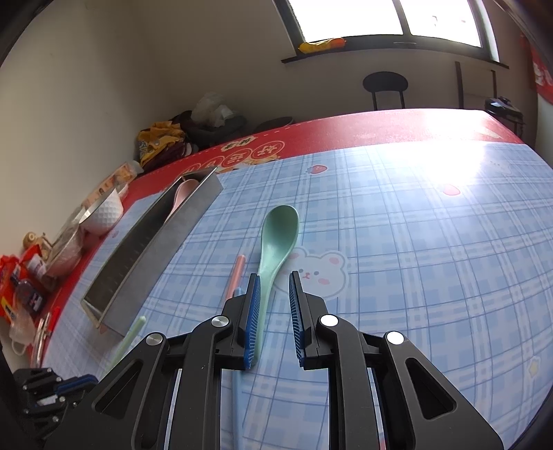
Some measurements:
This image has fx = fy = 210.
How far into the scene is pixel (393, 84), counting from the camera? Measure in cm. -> 75.1
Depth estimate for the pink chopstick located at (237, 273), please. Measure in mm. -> 192
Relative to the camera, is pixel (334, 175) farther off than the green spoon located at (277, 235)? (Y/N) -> Y
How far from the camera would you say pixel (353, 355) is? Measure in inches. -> 2.3
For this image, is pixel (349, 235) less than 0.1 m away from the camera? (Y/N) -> N
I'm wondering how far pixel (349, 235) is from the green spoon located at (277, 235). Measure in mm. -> 69
